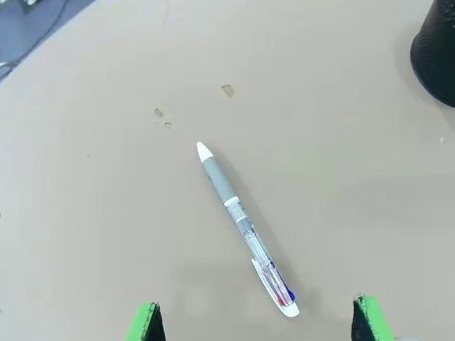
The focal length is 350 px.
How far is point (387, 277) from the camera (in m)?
0.233
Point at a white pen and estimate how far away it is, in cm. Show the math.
Pixel: (247, 231)
Opposite edges: (197, 146), (293, 316)
Span in pixels = √((293 - 197)² + (316 - 146)²) = 195 px
Physical span ≈ 13.9 cm
Distance = focal length · physical span / span in pixels = 350 · 13.9 / 195 = 24.9 cm
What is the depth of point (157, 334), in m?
0.133
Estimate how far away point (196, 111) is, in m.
0.266
